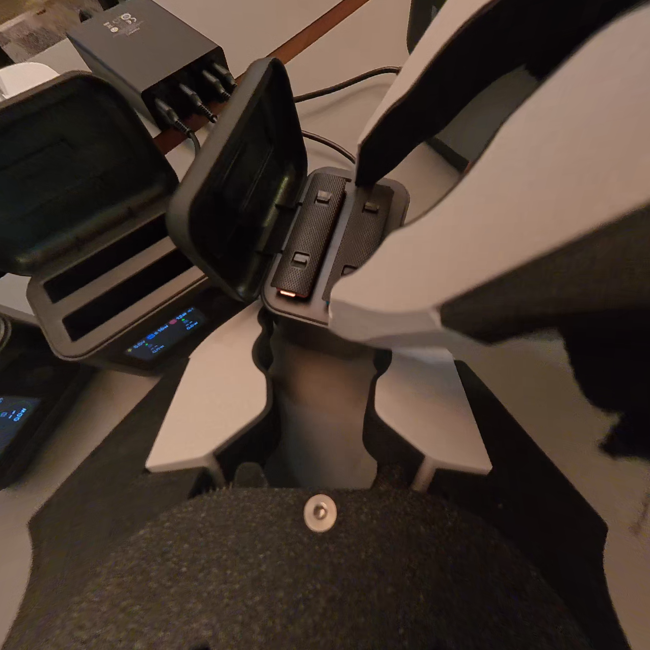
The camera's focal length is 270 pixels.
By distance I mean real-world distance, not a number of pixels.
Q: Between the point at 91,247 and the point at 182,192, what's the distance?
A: About 0.07 m
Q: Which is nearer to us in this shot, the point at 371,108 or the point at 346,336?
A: The point at 346,336
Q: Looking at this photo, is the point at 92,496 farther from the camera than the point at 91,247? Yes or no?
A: No
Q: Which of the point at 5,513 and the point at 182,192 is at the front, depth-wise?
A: The point at 182,192
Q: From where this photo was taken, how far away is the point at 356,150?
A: About 0.19 m
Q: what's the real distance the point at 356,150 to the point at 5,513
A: About 0.28 m
